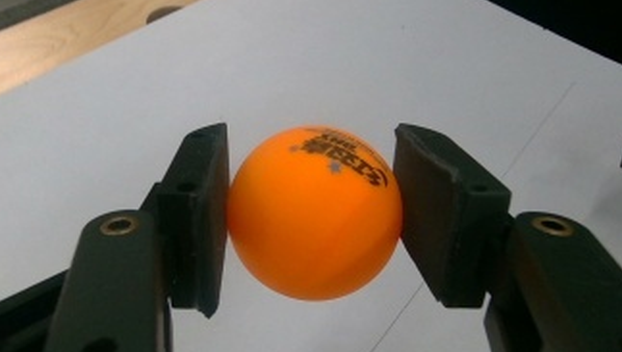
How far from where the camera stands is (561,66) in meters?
0.401

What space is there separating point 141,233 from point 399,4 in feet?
1.360

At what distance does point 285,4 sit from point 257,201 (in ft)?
1.142

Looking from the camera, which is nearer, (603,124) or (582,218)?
(582,218)

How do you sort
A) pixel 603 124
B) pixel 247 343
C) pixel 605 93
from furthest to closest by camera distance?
pixel 605 93, pixel 603 124, pixel 247 343

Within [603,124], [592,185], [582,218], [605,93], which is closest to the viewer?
[582,218]

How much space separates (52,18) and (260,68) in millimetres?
213

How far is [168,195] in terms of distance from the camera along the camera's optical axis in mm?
78

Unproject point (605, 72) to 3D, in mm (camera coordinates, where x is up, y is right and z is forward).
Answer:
(95, 270, 404)

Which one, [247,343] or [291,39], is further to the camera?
[291,39]

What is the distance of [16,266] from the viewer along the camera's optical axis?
215 millimetres

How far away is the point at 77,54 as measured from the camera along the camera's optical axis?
355mm

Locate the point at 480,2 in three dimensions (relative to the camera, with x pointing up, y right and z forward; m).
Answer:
(0.179, 0.174, 0.450)

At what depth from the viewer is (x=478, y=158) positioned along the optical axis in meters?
0.315

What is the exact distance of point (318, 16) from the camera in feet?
1.304

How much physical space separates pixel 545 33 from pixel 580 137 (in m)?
0.139

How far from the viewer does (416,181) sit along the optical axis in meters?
0.101

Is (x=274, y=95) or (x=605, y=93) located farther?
(x=605, y=93)

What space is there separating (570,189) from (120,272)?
328 millimetres

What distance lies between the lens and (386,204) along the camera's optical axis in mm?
100

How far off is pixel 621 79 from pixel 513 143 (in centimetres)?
15.6

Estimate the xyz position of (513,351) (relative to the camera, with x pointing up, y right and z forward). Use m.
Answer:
(-0.031, 0.036, 0.074)

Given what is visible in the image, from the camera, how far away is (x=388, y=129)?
12.57 inches
